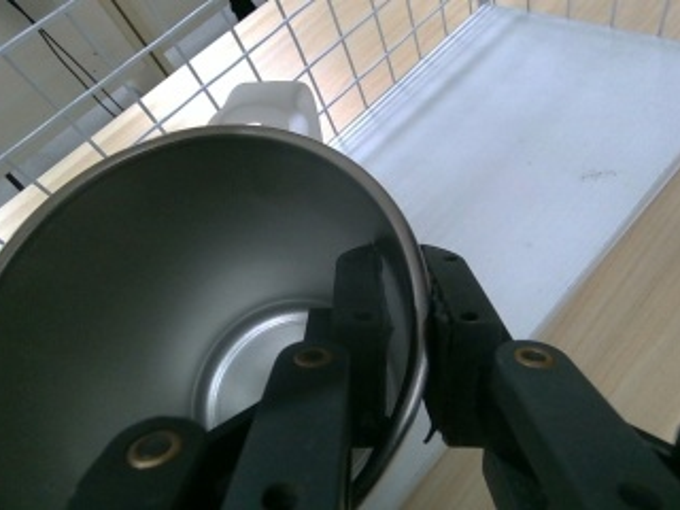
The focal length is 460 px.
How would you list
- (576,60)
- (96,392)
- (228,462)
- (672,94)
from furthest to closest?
(576,60) → (672,94) → (96,392) → (228,462)

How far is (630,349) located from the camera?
17.0 centimetres

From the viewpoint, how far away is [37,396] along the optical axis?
0.114 meters

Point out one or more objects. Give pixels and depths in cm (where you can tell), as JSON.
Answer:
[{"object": "steel mug", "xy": [166, 277], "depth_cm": 16.4}, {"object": "white handle", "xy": [268, 103]}]

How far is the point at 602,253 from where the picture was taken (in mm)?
184

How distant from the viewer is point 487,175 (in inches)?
8.60

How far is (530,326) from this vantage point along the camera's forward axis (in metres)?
0.172

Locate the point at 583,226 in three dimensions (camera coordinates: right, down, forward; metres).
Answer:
(0.101, -0.012, 0.188)

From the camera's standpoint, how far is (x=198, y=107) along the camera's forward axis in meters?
0.355

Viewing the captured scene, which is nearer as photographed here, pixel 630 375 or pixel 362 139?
pixel 630 375

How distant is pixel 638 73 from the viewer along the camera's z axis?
22.4 centimetres

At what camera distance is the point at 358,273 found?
97 mm

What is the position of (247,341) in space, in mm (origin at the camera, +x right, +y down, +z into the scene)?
(-36, 34, 183)

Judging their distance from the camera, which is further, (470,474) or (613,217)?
(613,217)

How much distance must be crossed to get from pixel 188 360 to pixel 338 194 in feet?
0.302

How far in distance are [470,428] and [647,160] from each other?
0.176 metres

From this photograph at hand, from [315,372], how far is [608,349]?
150mm

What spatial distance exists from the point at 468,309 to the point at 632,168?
161mm
